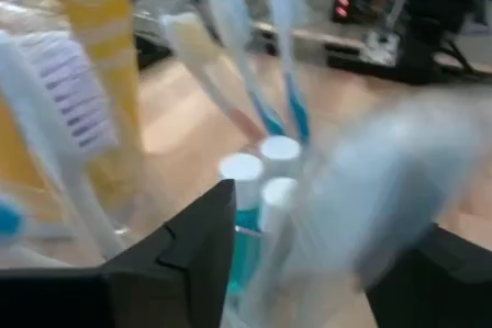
1. In the camera's picture, would you move the gripper up or down to point at the brush at pixel column 55, row 91?
Up
2. Is the brush at pixel column 55, row 91 leftwards compared to the claw? (Y/N)
Y
